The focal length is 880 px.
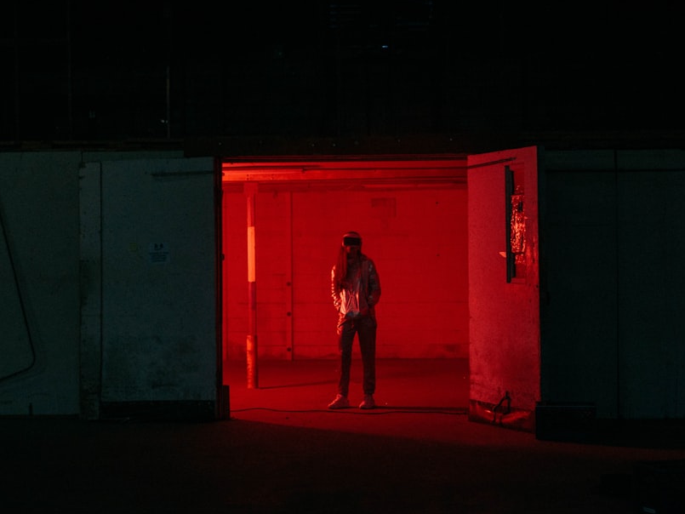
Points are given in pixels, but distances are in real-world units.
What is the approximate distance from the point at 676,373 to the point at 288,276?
22.9ft

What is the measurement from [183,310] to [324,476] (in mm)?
3030

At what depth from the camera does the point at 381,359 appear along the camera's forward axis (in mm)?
14285

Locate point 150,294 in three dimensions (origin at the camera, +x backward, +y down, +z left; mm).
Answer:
(-9078, 380, 1970)

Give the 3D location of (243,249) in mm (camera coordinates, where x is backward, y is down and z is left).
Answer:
(-14508, -118, 1618)

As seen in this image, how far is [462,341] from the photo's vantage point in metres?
14.3

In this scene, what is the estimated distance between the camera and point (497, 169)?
8713 millimetres

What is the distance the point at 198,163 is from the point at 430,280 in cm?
618

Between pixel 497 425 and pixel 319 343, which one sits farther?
pixel 319 343

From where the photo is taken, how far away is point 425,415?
9.27m

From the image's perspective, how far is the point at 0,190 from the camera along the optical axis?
31.0ft

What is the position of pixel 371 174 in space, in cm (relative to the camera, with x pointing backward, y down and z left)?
(-1235, -115, -40)

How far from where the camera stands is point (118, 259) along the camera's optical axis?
29.9ft

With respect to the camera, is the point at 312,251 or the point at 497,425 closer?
the point at 497,425

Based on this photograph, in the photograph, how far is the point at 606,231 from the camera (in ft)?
29.6

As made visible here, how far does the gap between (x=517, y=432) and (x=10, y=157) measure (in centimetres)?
596

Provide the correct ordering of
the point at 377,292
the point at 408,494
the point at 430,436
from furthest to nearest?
the point at 377,292, the point at 430,436, the point at 408,494

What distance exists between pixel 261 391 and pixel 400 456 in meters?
4.10

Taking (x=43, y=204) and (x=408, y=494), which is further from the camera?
(x=43, y=204)

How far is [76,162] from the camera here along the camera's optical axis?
30.9ft

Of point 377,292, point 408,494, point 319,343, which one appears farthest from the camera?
point 319,343

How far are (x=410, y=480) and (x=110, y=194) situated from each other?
178 inches

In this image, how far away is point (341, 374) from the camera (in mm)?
9815
